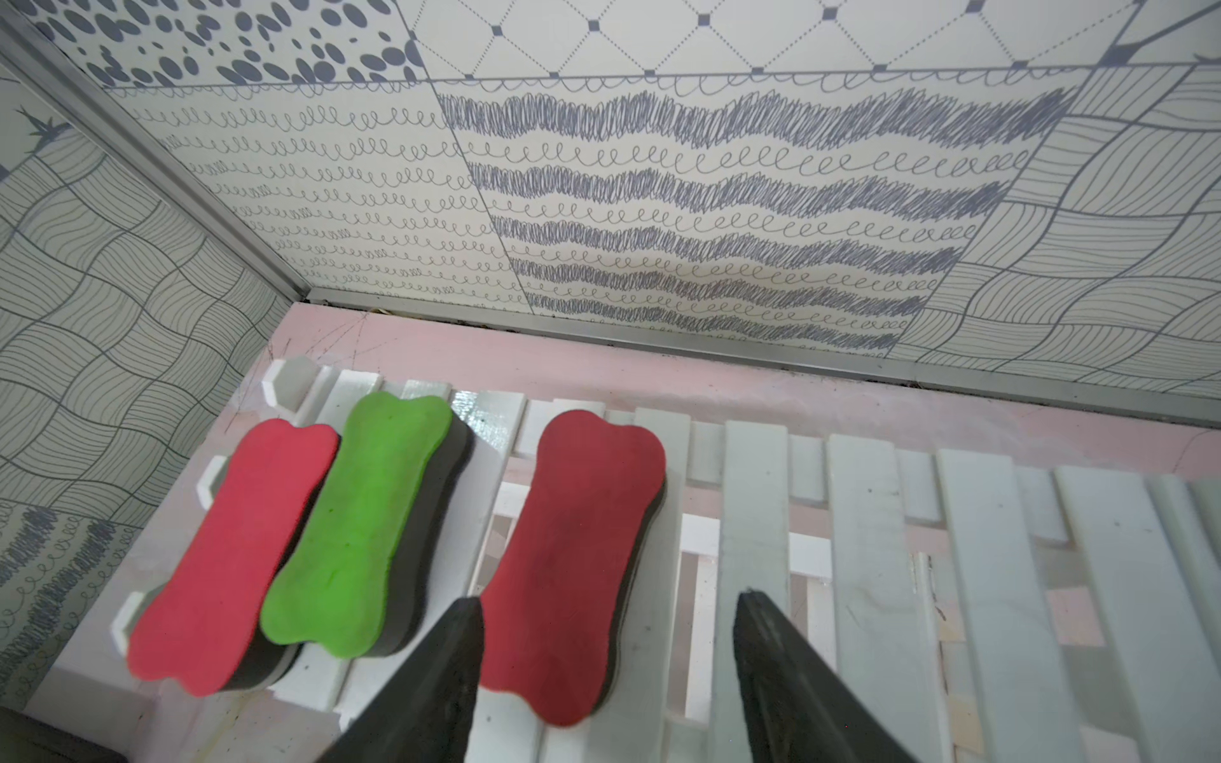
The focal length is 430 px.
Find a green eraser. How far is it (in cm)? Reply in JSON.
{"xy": [345, 597], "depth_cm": 11.5}
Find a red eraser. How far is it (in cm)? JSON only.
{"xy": [553, 597], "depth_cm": 10.9}
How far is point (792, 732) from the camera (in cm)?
7.0
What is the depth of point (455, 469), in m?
0.148
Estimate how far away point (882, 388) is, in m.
0.432
